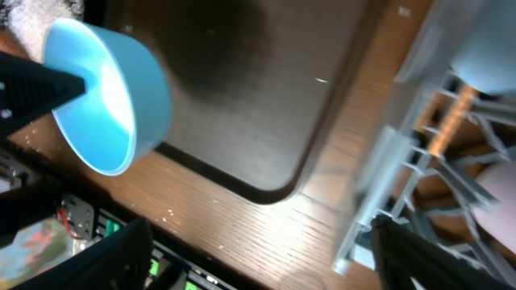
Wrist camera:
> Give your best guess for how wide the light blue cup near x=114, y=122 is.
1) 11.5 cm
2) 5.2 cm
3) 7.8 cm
1)
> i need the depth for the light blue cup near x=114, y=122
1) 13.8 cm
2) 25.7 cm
2)
